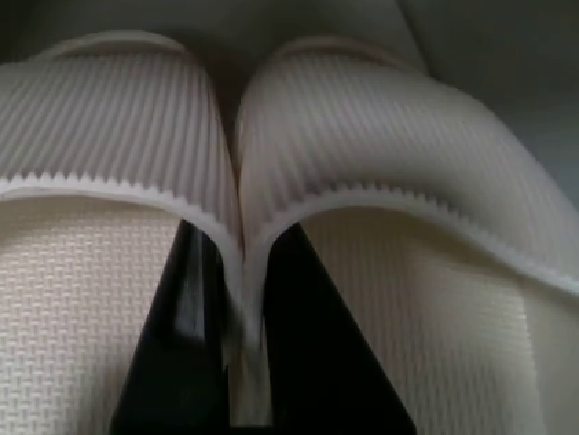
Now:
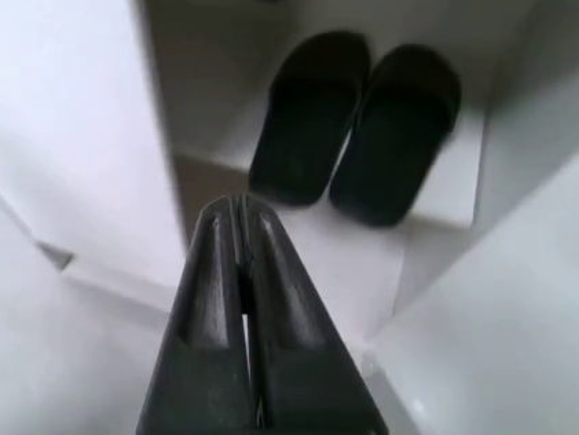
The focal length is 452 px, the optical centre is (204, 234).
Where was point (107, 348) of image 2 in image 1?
out of view
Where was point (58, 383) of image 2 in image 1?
out of view
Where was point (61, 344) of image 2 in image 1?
out of view
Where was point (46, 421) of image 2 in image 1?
out of view
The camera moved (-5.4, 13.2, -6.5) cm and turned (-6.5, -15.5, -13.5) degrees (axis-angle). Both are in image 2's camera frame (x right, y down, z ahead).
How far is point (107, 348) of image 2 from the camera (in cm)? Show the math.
Same point in image 1: out of view, so can't triangulate
Depth by eye ≈ 72.7 cm
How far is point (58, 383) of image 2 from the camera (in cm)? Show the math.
Same point in image 1: out of view, so can't triangulate
Depth by eye ≈ 71.5 cm
